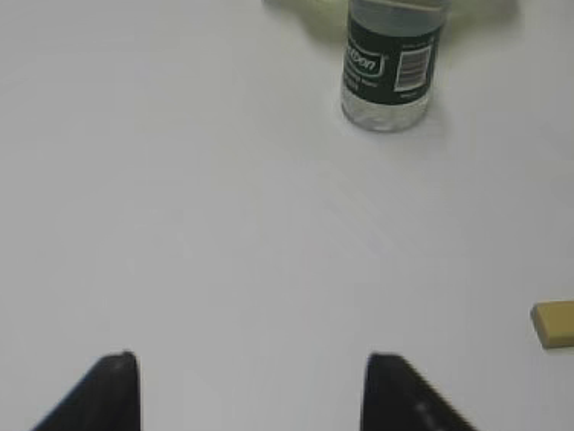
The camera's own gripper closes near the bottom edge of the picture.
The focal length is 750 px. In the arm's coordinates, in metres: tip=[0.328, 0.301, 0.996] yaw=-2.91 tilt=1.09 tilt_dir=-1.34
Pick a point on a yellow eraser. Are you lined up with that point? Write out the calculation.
Yellow eraser: pixel (562, 321)
Spot straight below the gripper: below the picture
Error right in the picture ≈ 0.164 m
Error up in the picture ≈ 0.161 m
Picture right, in the arm's axes = (cos(yaw), sin(yaw)) = (cos(-2.91), sin(-2.91)) = (-0.973, -0.230)
Picture up, in the arm's axes = (-sin(yaw), cos(yaw)) = (0.230, -0.973)
Move = error right · picture right + error up · picture up = 0.164 · (-0.973, -0.230) + 0.161 · (0.230, -0.973) = (-0.123, -0.194) m
Goal = tip + move = (0.328, 0.301) + (-0.123, -0.194) = (0.205, 0.107) m
Length of the move = √((-0.123)² + (-0.194)²) = 0.230 m
Lined up (within 0.02 m)? 0.230 ≥ 0.02, so no
